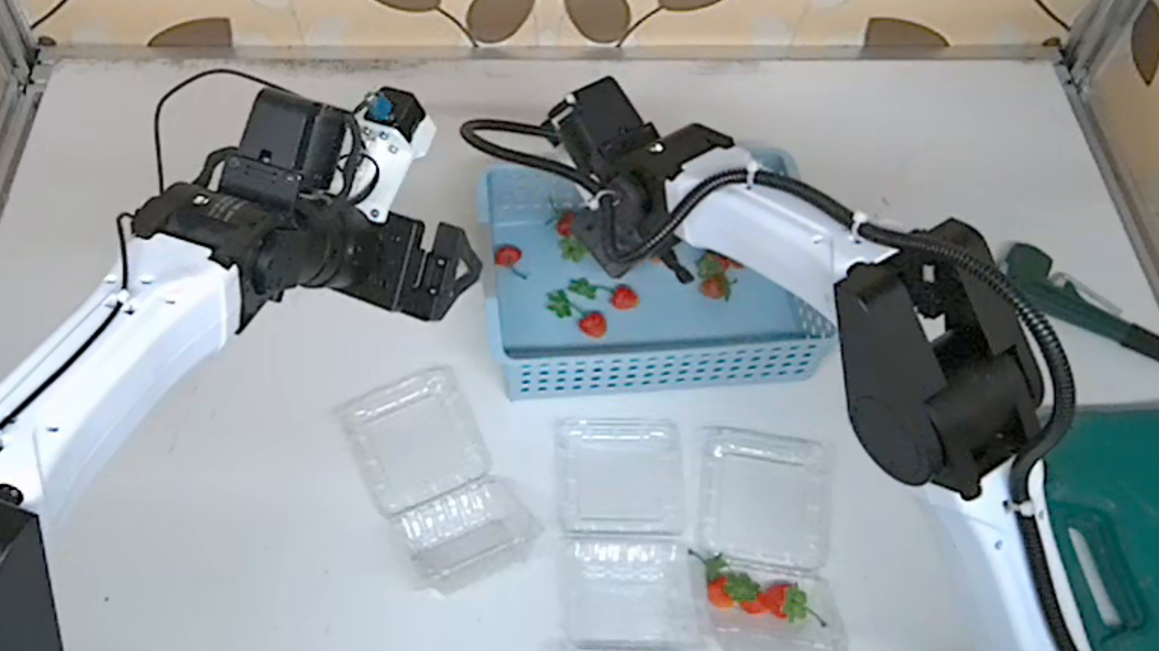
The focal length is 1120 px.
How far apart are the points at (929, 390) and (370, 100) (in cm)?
39.2
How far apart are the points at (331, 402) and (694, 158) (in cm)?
38.5
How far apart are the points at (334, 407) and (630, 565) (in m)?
0.276
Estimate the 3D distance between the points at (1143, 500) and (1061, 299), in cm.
21.6
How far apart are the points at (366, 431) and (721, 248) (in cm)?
37.1
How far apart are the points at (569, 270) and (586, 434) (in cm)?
16.3
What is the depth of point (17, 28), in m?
1.246
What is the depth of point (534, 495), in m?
0.915
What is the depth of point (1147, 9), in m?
1.185
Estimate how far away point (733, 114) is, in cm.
123.8
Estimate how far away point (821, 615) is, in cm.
82.8
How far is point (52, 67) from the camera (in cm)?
125.4
